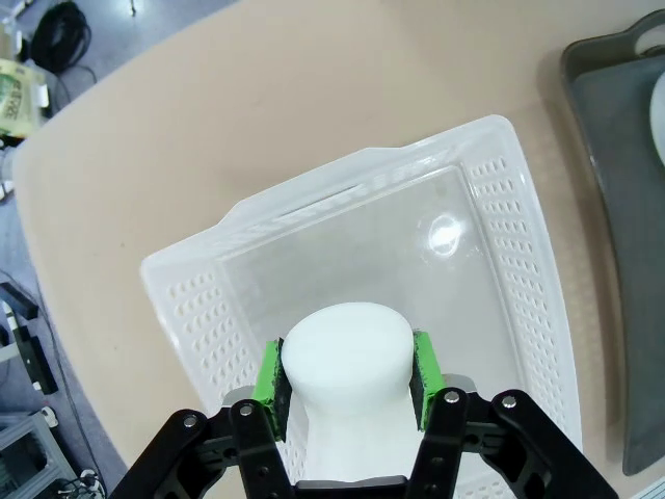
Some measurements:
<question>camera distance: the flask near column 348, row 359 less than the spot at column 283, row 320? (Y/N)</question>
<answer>Y</answer>
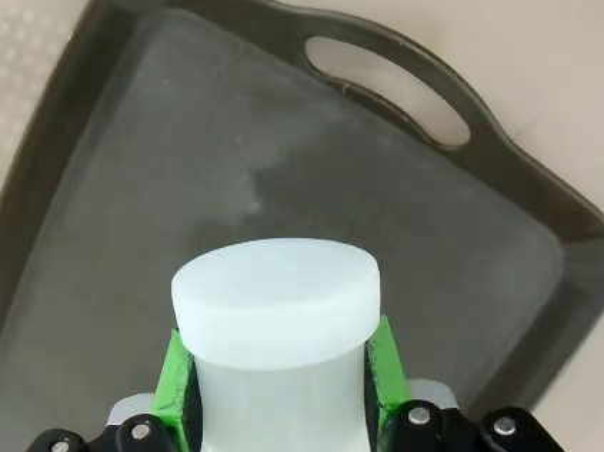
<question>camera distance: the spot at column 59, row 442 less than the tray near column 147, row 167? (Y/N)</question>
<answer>Y</answer>
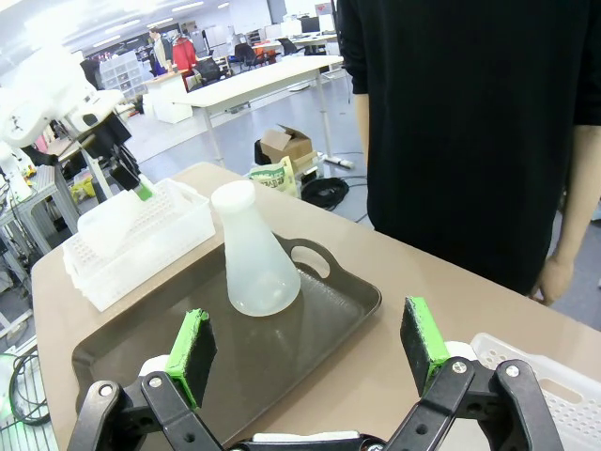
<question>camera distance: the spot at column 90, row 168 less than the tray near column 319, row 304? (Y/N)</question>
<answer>N</answer>
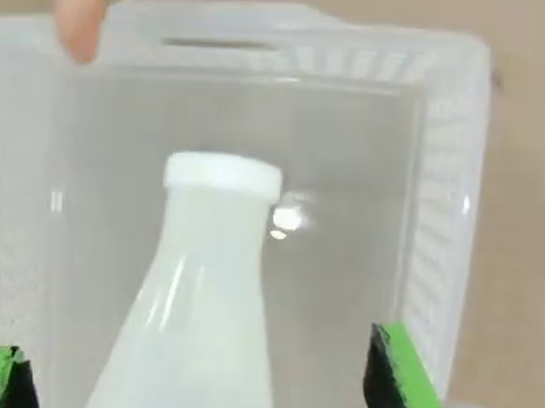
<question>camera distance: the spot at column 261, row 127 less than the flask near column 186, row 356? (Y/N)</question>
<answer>N</answer>
